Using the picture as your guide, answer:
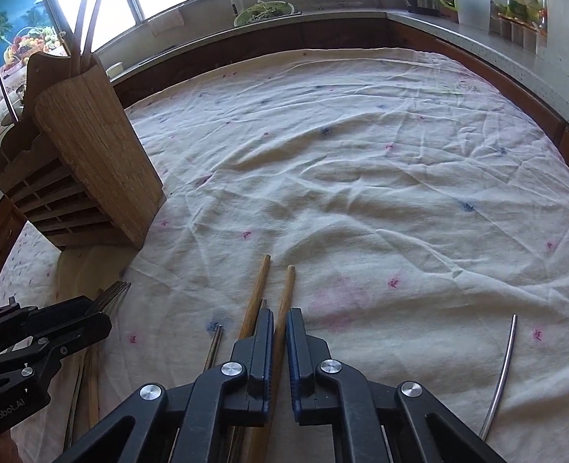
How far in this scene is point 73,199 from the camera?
5.70 inches

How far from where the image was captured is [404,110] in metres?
0.231

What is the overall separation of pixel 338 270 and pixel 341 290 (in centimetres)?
1.2

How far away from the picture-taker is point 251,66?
36.6 cm

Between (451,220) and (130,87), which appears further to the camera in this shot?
(130,87)

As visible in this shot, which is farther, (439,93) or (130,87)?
(130,87)

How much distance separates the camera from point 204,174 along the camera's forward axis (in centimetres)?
22.1

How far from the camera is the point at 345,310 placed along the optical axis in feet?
0.403

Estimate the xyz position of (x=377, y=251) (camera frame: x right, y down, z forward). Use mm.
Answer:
(51, 10, 139)

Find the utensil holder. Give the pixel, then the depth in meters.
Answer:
[91,146], 0.131 meters

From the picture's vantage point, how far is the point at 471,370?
0.285 ft

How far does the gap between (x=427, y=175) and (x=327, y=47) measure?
1036 mm

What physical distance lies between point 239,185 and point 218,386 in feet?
0.513

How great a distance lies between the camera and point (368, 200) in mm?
164

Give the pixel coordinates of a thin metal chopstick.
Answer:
(502,375)

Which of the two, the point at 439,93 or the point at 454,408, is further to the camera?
the point at 439,93

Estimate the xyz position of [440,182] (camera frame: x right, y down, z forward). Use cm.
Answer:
(11.0, -3.6, 16.2)

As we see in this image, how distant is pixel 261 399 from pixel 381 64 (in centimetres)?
42.7

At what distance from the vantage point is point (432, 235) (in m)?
0.138

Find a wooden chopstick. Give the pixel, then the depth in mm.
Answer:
(287, 284), 137 mm
